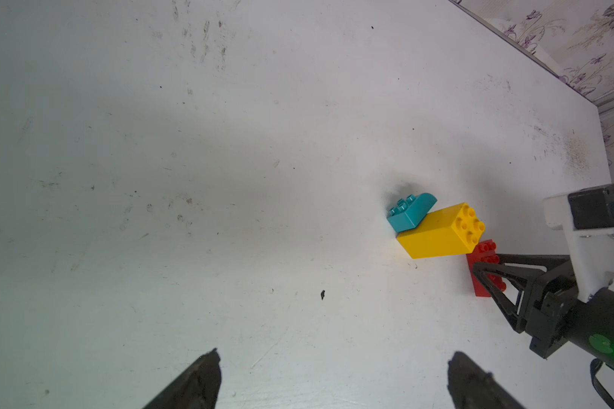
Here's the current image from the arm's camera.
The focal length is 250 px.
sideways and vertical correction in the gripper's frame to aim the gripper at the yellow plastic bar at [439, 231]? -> It's 9.7 cm right and 2.5 cm down.
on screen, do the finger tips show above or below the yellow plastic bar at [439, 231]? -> The finger tips appear below the yellow plastic bar at [439, 231] in the image.
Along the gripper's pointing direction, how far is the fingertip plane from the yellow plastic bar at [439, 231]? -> 14.5 cm more.
